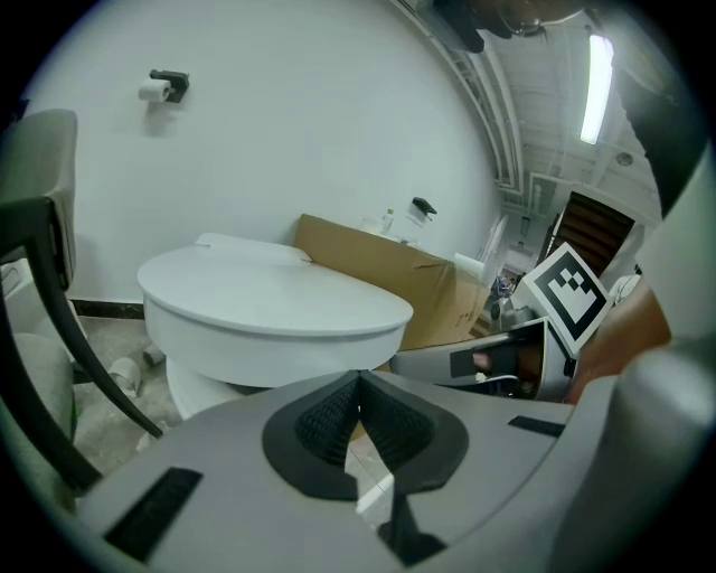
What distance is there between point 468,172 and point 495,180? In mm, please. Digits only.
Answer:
1297
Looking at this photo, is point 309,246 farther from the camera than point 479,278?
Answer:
Yep.
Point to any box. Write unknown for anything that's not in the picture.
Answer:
392,274
